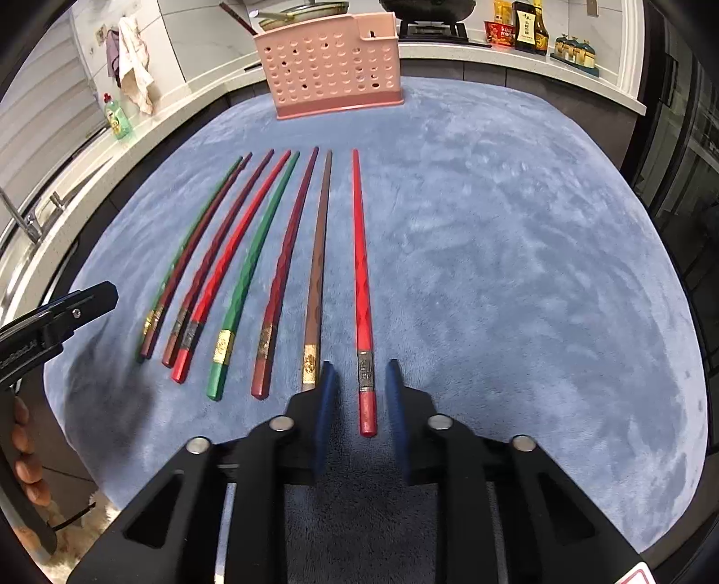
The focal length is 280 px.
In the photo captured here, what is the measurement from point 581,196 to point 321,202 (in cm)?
23.2

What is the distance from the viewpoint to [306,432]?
0.08 metres

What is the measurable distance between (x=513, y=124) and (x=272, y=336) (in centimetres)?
36.5

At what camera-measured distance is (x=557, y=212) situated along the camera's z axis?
0.17 meters

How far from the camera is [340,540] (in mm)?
87

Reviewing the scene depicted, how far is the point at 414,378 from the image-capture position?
125 millimetres

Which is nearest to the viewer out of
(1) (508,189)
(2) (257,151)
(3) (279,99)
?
(1) (508,189)

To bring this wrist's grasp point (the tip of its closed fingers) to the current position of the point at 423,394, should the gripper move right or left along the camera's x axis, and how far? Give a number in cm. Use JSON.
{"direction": "right", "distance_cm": 2.1}

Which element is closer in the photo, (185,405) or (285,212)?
(185,405)

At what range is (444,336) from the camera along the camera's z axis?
134mm

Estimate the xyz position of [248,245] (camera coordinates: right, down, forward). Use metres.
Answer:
(-0.082, -0.041, 0.187)

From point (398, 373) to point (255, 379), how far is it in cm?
7.1

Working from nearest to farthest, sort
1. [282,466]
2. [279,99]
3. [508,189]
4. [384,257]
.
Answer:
[282,466] → [384,257] → [508,189] → [279,99]

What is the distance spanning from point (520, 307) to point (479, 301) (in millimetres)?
25

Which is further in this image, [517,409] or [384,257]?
[384,257]

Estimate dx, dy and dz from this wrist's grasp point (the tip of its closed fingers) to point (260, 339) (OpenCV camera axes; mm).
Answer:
(-55, -17, 11)

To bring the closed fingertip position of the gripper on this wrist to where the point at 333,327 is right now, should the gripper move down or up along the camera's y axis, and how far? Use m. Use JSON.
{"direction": "up", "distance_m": 0.023}

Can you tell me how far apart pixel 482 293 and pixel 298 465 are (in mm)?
125

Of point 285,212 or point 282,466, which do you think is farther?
point 285,212

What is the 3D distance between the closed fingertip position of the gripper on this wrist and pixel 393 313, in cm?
3.7

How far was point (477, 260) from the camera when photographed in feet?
0.51

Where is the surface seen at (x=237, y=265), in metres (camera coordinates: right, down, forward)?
(-0.085, -0.025, 0.177)

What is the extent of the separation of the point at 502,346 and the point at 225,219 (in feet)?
0.71

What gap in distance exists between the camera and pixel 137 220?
0.25 meters

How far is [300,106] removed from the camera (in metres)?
0.32

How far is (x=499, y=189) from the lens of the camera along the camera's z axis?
0.19m

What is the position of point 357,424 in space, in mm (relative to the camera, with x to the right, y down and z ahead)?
(-2, 55, 116)
